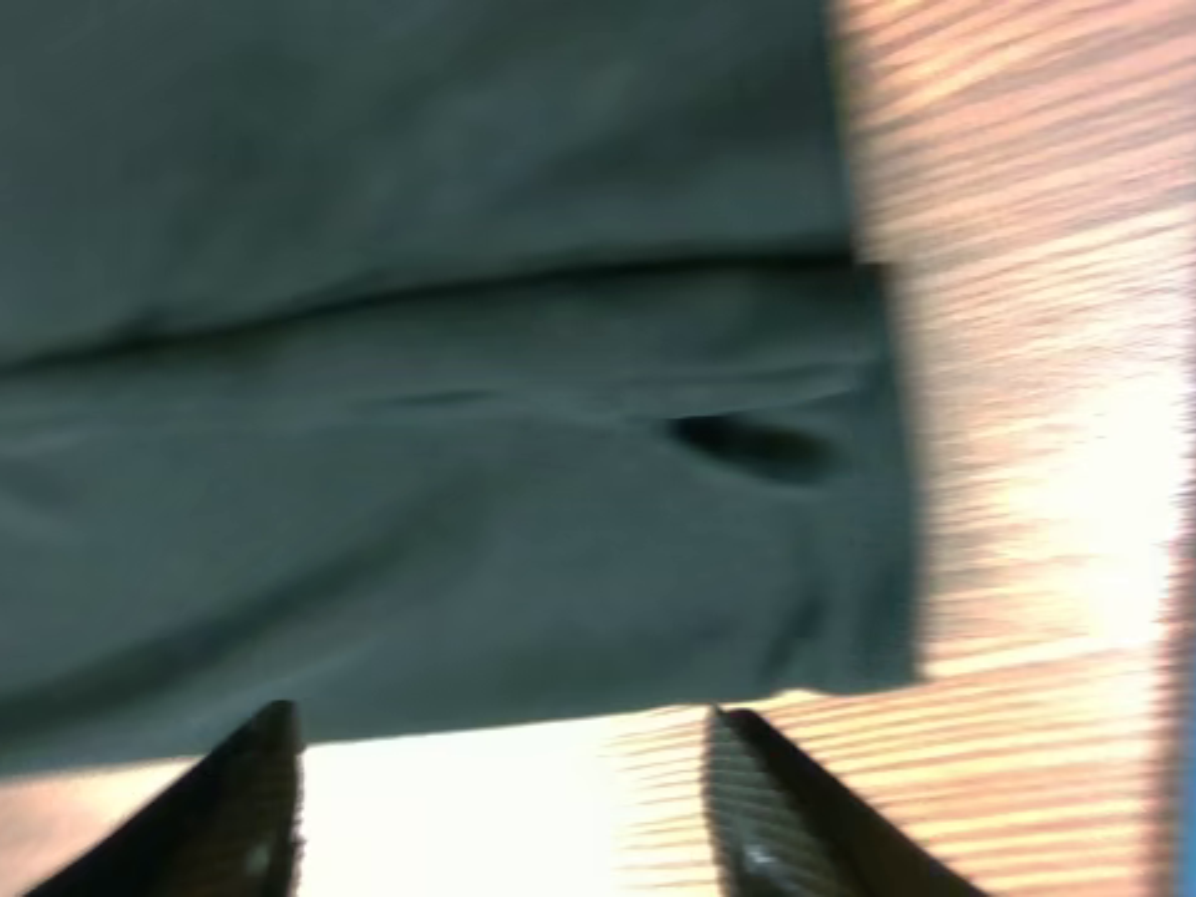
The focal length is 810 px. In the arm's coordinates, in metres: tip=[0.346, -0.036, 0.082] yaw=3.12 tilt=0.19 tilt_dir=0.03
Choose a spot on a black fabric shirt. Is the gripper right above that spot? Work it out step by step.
Black fabric shirt: at (317, 374)
Spot straight below the gripper: (607, 428)
Error right in the image ≈ -0.066 m
Error up in the image ≈ 0.009 m
Image right, in the arm's axes = (cos(yaw), sin(yaw)) = (cos(3.12), sin(3.12)) = (-1.000, 0.022)
Image up, in the arm's axes = (-sin(yaw), cos(yaw)) = (-0.022, -1.000)
Move = error right × image right + error up × image up = -0.066 × (-1.000, 0.022) + 0.009 × (-0.022, -1.000) = (0.066, -0.010) m
New position = tip + move = (0.346, -0.036) + (0.066, -0.010) = (0.412, -0.046) m
Distance to move = √(0.066² + (-0.010)²) = 0.067 m
Lined up (within 0.02 m)? 0.067 ≥ 0.02, so no
